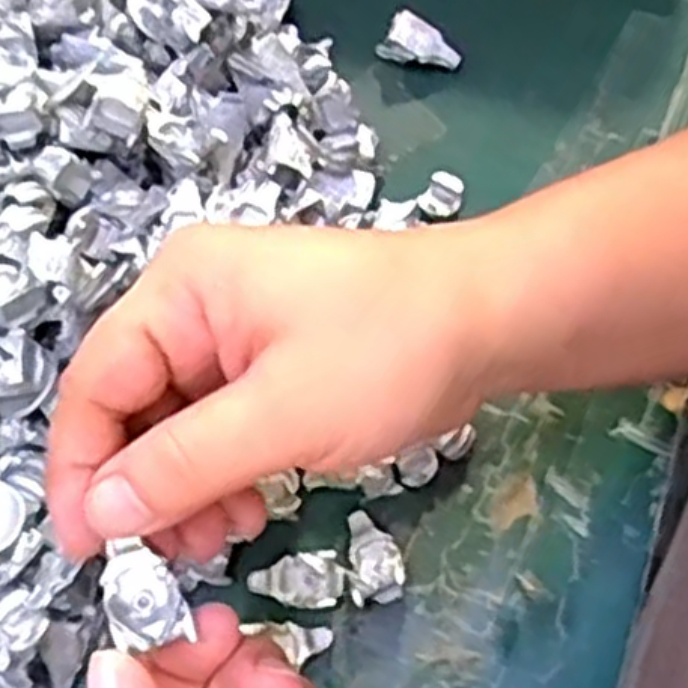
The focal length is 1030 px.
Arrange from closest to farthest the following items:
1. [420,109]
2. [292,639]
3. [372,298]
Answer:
[372,298]
[292,639]
[420,109]

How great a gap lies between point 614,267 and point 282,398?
9.0 cm

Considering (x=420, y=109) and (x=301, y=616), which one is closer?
(x=301, y=616)

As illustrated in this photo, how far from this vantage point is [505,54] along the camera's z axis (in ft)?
1.366

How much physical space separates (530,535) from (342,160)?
0.149 meters

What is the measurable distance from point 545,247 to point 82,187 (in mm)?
173

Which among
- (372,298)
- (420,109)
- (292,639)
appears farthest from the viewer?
(420,109)

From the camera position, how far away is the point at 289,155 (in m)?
0.363

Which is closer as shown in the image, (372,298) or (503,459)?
(372,298)

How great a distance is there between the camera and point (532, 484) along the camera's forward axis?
0.346 m

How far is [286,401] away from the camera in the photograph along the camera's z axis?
8.79 inches

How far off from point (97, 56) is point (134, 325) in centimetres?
17.4

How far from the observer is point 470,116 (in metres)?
0.407

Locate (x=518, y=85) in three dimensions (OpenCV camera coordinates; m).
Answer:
(0.070, -0.103, 0.410)

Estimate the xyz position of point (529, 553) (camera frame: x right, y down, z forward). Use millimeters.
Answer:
(62, 70, 339)

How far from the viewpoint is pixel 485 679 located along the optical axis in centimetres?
32.6

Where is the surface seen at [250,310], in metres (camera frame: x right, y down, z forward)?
(-0.020, -0.007, 0.229)

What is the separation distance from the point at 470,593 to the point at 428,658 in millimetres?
25

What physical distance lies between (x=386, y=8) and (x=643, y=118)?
0.377 feet

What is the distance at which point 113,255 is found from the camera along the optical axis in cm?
33.9

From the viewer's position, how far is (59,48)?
0.374 m

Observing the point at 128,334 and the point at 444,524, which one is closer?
the point at 128,334

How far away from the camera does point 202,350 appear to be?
23.8 centimetres
